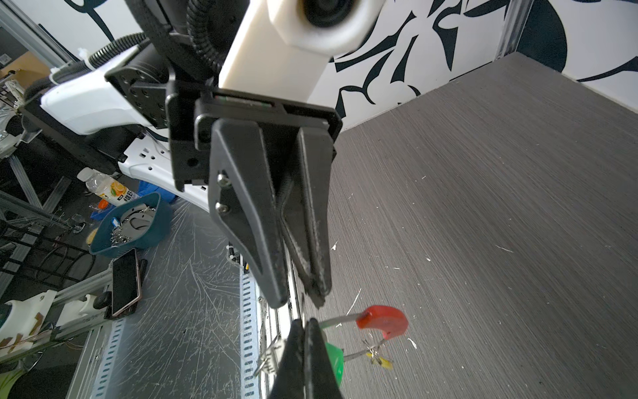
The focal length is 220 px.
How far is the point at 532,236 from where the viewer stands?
0.370m

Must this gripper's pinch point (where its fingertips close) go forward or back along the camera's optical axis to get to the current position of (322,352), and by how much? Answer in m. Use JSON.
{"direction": "back", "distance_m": 0.022}

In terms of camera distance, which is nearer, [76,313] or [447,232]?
[447,232]

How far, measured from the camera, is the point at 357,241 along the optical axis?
0.471 m

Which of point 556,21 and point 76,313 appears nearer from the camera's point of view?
point 556,21

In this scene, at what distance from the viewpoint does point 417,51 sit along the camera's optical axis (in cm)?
61.0

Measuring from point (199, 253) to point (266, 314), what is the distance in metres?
0.268

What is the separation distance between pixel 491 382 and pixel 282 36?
444 mm

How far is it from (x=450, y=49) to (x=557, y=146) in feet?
1.191

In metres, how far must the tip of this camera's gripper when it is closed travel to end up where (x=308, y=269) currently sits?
0.023

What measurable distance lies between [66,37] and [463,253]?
2.825 ft

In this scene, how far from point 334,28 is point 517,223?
0.482 metres

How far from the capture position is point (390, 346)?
359mm

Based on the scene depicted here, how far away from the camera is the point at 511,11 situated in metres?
0.575

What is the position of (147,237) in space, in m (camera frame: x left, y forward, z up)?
(0.454, 0.652, -0.097)

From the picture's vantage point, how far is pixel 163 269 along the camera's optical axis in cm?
61.7

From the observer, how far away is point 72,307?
0.655 meters

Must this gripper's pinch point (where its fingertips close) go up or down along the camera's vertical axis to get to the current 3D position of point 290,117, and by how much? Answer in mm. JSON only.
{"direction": "up", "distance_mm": 93}

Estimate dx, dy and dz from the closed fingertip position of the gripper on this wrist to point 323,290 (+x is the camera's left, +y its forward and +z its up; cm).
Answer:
(-1.0, 0.5, 1.3)

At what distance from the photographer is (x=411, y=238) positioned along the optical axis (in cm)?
43.5

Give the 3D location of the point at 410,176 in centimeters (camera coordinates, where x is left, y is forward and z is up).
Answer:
(-24.2, 50.9, 5.5)

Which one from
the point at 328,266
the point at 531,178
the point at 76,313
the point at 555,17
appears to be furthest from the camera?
the point at 76,313

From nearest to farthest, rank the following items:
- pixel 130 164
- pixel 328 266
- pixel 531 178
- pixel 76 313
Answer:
pixel 328 266 < pixel 130 164 < pixel 531 178 < pixel 76 313

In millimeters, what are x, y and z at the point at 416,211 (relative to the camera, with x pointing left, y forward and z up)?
(-232, 460, -19)

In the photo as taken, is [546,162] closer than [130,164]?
No

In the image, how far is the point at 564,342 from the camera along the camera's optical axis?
0.298 m

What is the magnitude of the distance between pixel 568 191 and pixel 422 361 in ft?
1.221
